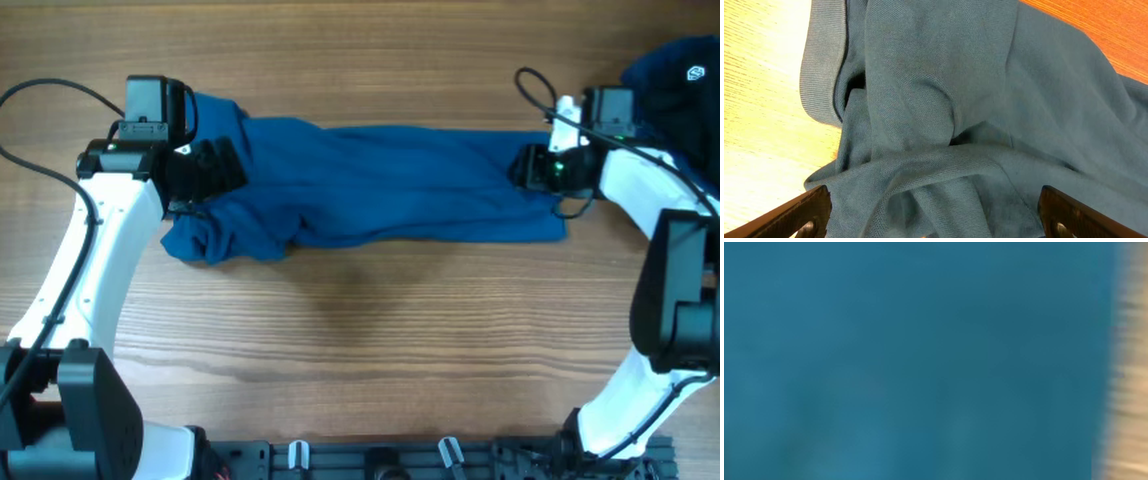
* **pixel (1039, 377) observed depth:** 10.0 cm
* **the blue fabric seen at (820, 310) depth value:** 10.4 cm
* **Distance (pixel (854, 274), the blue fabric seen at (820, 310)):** 1.0 cm
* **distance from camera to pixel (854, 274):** 10.2 cm
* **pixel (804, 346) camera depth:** 10.4 cm
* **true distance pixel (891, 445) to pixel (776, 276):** 4.1 cm
